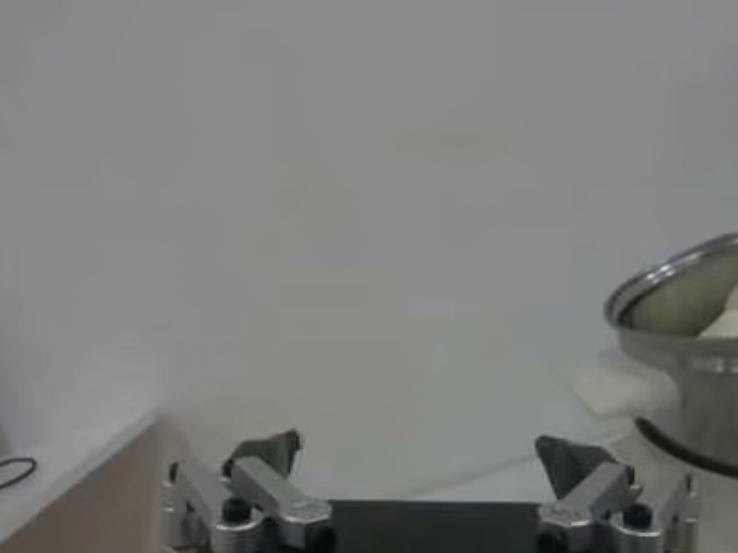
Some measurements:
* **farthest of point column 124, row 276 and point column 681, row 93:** point column 124, row 276
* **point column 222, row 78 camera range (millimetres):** 704
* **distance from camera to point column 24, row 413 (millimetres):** 783
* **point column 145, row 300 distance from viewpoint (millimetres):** 745
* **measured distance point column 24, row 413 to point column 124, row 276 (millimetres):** 228
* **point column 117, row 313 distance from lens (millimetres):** 751
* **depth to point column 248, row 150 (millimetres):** 710
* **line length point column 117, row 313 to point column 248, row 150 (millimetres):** 256
